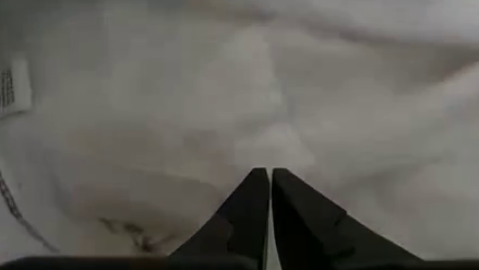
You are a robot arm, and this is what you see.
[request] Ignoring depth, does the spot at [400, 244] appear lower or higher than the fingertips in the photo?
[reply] Lower
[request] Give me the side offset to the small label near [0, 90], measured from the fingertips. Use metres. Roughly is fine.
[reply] Left by 0.10 m
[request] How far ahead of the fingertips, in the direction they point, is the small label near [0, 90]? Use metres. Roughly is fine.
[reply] About 0.03 m
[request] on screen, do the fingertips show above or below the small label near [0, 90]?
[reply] Below
